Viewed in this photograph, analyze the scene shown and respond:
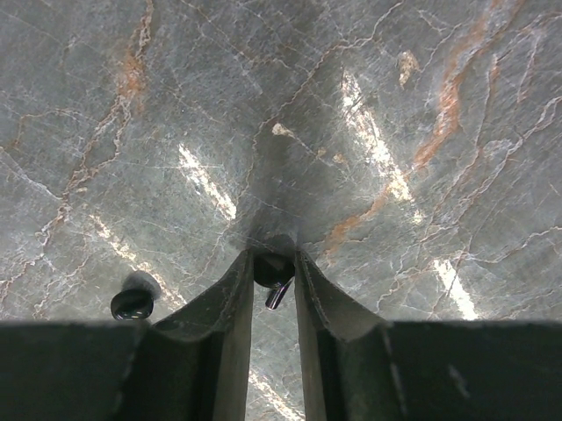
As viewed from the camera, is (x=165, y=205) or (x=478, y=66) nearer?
(x=478, y=66)

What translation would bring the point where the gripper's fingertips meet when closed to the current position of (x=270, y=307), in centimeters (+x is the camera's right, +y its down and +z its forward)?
(-0.2, 2.4, 1.0)

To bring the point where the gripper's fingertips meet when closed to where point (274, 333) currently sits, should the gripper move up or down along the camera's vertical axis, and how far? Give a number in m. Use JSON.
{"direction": "down", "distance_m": 0.041}

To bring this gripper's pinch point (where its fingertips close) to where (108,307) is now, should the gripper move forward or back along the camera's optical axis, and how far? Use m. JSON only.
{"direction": "forward", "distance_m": 0.020}

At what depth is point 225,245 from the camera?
0.494 feet

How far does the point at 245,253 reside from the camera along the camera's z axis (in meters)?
0.143

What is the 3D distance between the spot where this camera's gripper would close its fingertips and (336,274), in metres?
0.030

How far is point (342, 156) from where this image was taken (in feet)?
0.430

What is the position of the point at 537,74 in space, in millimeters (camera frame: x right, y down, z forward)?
(89, -47, 116)

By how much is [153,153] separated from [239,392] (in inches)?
3.58

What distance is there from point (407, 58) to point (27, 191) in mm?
157

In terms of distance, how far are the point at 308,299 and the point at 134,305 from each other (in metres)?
0.096

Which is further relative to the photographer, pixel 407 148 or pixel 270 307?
pixel 270 307

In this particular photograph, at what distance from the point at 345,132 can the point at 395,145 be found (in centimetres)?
2.0

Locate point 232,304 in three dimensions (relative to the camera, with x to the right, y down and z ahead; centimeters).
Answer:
(-1.2, 2.5, 9.0)

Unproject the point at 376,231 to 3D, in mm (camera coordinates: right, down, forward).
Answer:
(41, 8, 145)

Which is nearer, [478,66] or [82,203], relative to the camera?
[478,66]

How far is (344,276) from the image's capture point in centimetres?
15.6

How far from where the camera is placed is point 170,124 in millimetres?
128

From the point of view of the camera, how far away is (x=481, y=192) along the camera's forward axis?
136mm

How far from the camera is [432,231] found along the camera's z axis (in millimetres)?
144

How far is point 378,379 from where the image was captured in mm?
44

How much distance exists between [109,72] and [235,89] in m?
0.045

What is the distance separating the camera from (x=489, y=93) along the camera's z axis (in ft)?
0.391

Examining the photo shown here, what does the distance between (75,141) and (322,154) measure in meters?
0.096
